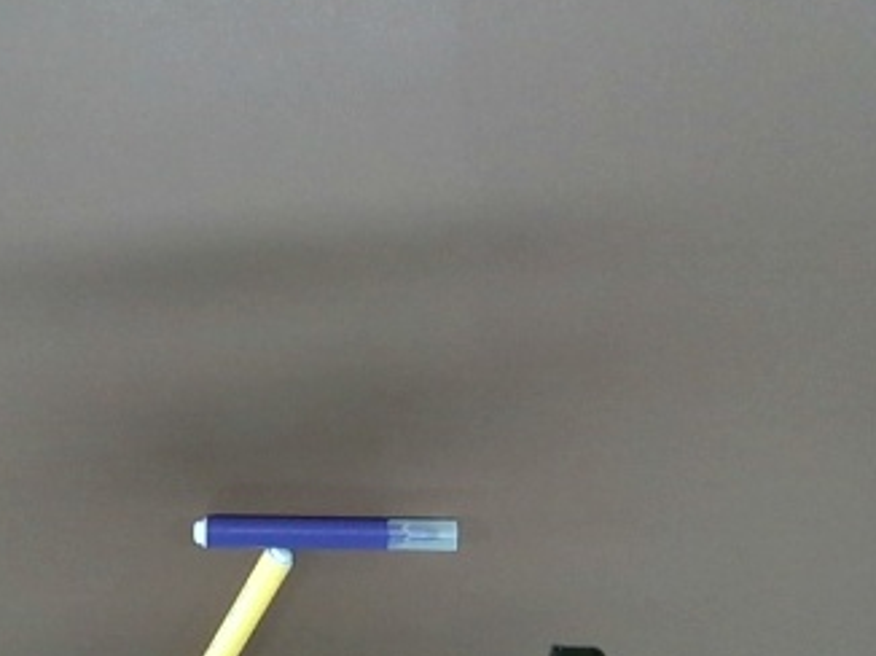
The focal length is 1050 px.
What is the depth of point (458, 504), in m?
0.531
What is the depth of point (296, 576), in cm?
53.7
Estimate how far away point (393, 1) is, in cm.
47.8
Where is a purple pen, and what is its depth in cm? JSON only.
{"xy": [221, 530], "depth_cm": 52.1}
